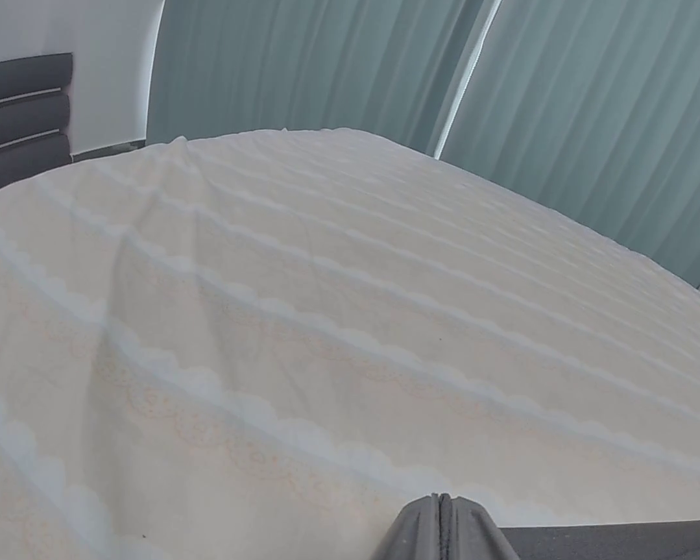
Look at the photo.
Quick check: how far is the spot at pixel (604,172) from the spot at pixel (486,363) (cm)? Round it.
134 cm
Quick check: how far is the spot at pixel (335,302) from the spot at pixel (336,65) (cm)? Round it.
141 cm
Quick check: how far is the spot at pixel (525,207) from the spot at pixel (212,96) (cm)? Round it.
153 cm
What's the distance from my viewpoint to the spot at pixel (486,363) (cm)? Round it.
21 cm
How much farther into the scene does the spot at pixel (525,207) lie than the spot at pixel (335,302) (cm)? Round it.
55 cm
What's farther from the viewpoint: the spot at pixel (604,172) or the spot at pixel (336,65)?
the spot at pixel (336,65)
Can you tell me which is farther away, the spot at pixel (212,96) or the spot at pixel (178,199)?
the spot at pixel (212,96)
